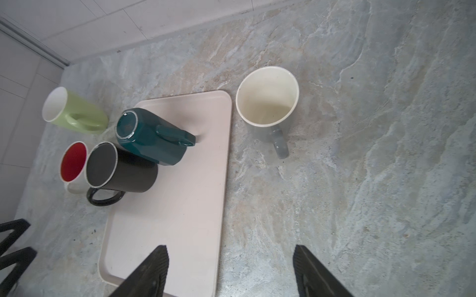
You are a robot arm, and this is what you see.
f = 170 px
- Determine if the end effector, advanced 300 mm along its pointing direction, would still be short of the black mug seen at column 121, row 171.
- No
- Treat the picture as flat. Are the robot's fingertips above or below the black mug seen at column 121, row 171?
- Below
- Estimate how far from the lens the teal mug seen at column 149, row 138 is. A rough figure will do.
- 283 mm
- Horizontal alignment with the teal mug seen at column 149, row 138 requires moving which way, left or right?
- Left
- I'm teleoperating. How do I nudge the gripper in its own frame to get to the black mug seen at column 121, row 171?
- 196 mm to the left; 65 mm down; 191 mm forward
